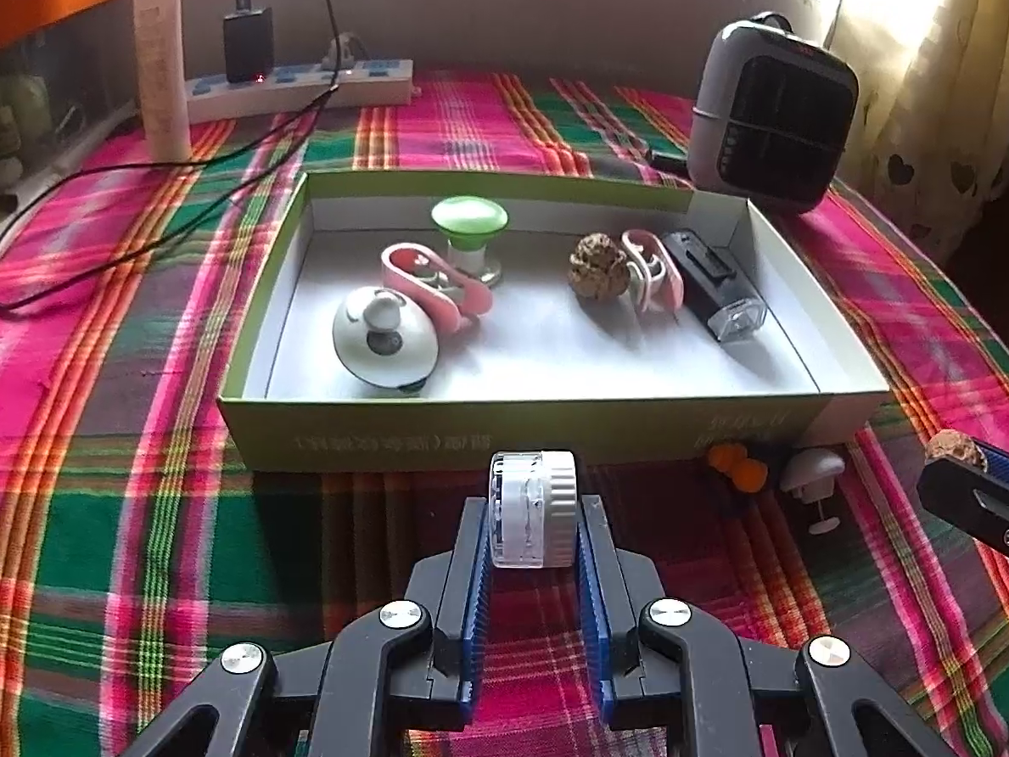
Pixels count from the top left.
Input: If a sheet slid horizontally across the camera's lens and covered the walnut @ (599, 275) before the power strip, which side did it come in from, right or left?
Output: right
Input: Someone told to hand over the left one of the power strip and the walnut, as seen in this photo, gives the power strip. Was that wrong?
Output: no
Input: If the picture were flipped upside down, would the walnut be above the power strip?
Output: yes
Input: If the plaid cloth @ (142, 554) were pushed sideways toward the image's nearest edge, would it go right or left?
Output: left
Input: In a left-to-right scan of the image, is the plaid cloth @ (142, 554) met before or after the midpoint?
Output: before
